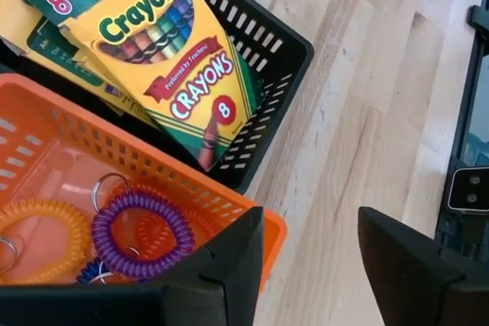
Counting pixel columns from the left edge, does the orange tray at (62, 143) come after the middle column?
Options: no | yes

no

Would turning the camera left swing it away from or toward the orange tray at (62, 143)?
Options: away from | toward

toward

